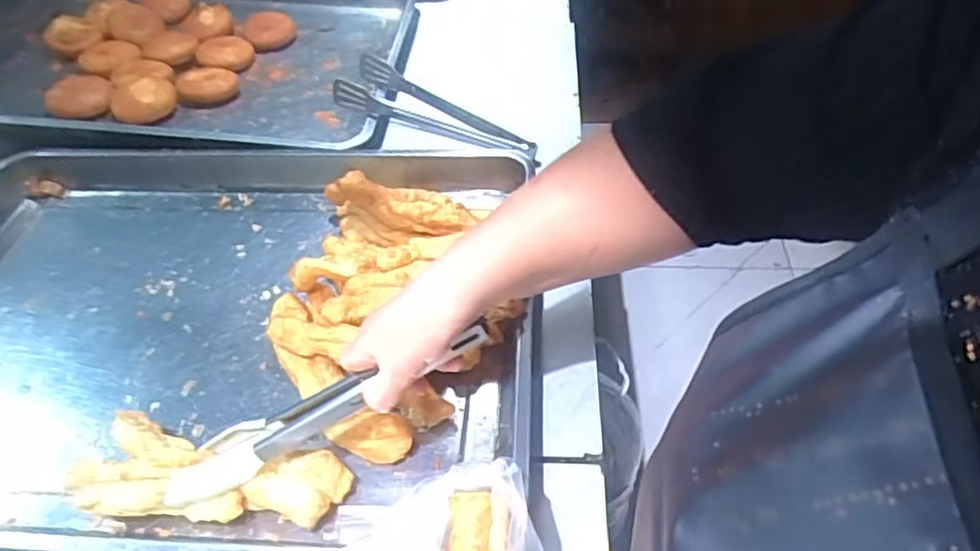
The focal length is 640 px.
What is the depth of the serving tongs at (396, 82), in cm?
88.8
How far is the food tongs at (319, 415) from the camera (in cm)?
52.1
